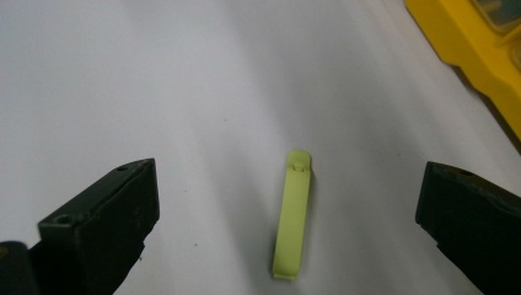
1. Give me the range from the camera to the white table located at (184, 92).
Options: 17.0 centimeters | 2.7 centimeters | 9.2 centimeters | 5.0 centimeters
17.0 centimeters
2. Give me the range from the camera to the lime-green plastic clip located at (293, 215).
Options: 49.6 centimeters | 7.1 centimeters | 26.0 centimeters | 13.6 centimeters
13.6 centimeters
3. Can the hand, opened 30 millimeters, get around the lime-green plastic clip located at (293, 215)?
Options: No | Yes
Yes
